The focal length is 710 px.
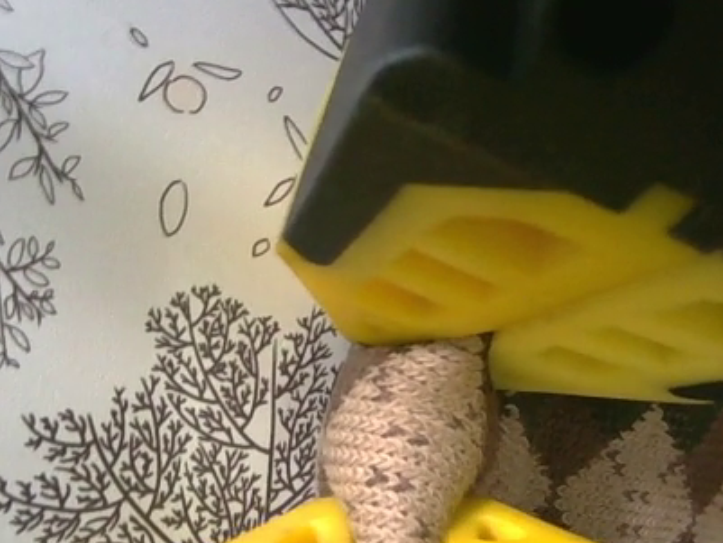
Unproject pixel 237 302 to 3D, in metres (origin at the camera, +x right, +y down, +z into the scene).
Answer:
(-0.018, 0.004, 0.104)

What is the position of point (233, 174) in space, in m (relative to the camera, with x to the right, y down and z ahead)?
(-0.019, -0.014, 0.105)

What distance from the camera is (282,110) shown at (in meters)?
0.11

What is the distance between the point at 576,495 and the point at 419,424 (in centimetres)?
4.3

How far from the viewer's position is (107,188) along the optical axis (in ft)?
0.32

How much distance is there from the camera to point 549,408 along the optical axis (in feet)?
0.37

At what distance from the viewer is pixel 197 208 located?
102mm

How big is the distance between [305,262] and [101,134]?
0.136ft

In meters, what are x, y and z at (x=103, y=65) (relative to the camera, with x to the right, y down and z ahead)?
(-0.035, -0.028, 0.098)

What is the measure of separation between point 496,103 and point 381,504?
0.06m

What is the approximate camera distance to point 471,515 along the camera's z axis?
0.273 feet

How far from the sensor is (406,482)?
0.08 m

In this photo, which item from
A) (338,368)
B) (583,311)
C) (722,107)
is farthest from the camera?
(338,368)

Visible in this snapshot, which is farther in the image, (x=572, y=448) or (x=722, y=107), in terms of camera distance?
(x=572, y=448)

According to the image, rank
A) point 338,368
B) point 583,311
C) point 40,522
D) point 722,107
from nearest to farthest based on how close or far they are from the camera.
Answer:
1. point 722,107
2. point 583,311
3. point 40,522
4. point 338,368

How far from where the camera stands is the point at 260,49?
109 mm

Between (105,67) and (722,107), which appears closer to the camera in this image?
(722,107)

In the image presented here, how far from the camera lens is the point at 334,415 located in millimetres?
95

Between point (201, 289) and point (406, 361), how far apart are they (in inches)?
1.27

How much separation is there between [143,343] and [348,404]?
2.9 centimetres

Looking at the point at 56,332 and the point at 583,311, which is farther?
the point at 56,332

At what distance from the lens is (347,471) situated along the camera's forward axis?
0.286 ft

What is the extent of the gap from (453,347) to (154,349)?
4.1 cm
